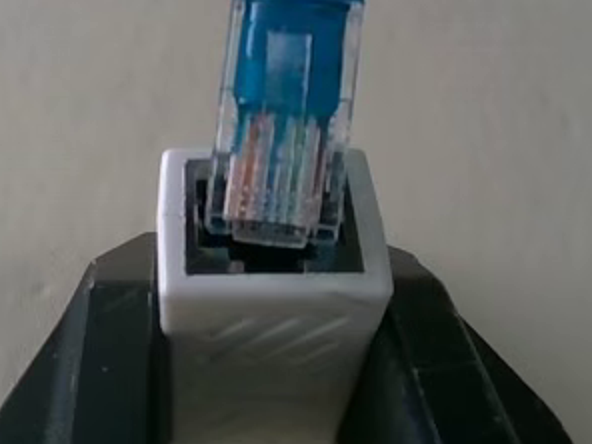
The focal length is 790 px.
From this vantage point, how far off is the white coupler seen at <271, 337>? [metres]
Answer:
Around 0.073 metres.
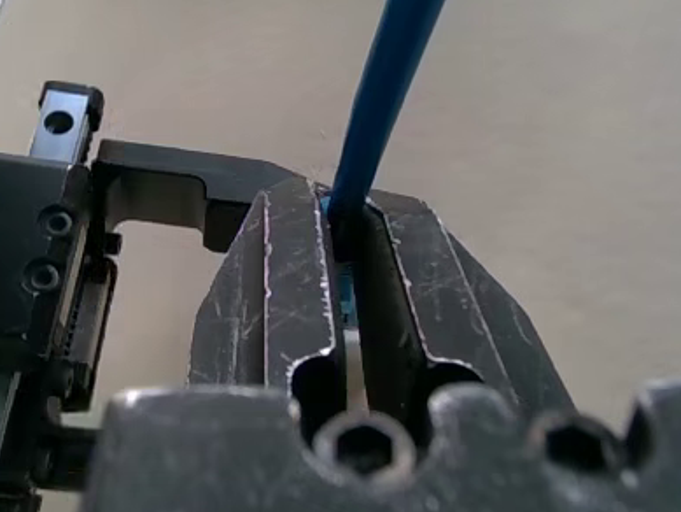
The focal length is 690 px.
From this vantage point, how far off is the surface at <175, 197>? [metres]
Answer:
Around 0.141 metres.
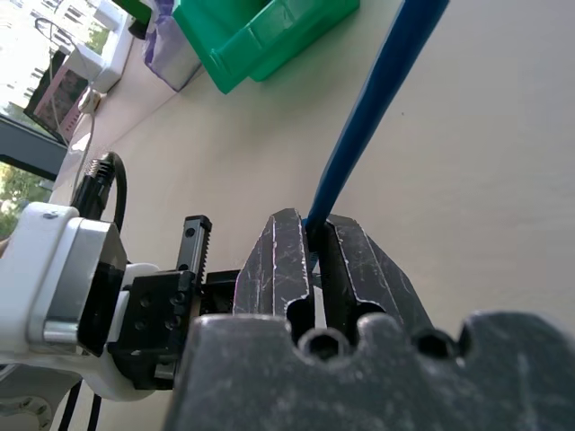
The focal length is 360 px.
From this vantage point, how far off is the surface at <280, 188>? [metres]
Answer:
Around 0.225 metres.
